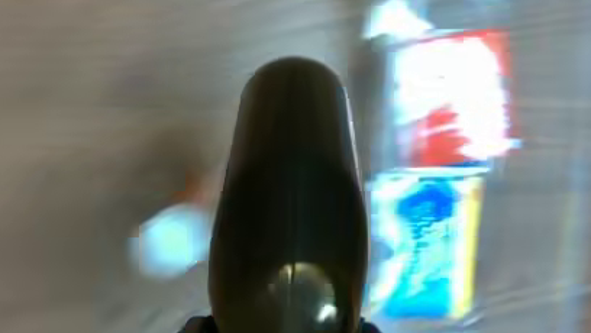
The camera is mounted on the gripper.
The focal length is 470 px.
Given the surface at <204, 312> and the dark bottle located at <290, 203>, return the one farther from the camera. surface at <204, 312>
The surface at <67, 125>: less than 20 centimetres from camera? No.
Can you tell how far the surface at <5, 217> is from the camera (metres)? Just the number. 0.365
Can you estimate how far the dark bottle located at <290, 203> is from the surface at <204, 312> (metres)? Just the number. 0.331
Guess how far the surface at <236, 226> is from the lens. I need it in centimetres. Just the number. 9.2
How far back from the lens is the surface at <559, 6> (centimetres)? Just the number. 40.2
